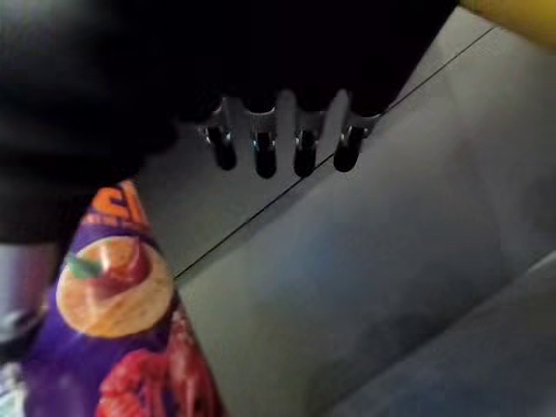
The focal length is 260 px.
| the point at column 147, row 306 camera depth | 117mm |
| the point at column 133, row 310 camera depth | 112mm |
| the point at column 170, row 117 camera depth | 79mm |
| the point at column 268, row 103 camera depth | 116mm |
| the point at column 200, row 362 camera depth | 122mm |
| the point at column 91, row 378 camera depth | 91mm |
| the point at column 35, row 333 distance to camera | 91mm |
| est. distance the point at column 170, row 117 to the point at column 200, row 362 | 106mm |
